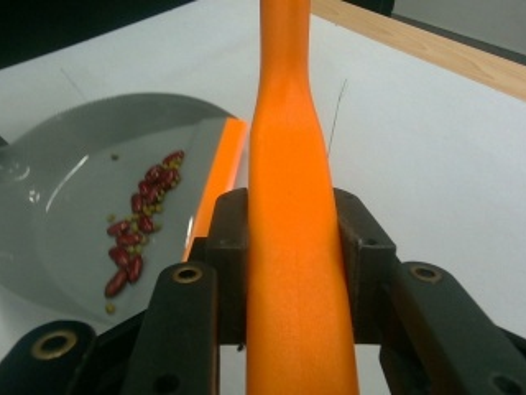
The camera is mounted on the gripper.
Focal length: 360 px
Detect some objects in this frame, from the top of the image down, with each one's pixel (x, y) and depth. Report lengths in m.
- red bean: [173, 160]; 0.275 m
- red bean: [153, 173]; 0.266 m
- red bean: [168, 180]; 0.261 m
- red bean: [155, 195]; 0.254 m
- red bean: [137, 201]; 0.252 m
- red bean: [147, 224]; 0.240 m
- red bean: [117, 229]; 0.239 m
- red bean: [127, 239]; 0.235 m
- red bean: [119, 255]; 0.227 m
- red bean: [133, 267]; 0.222 m
- red bean: [119, 280]; 0.217 m

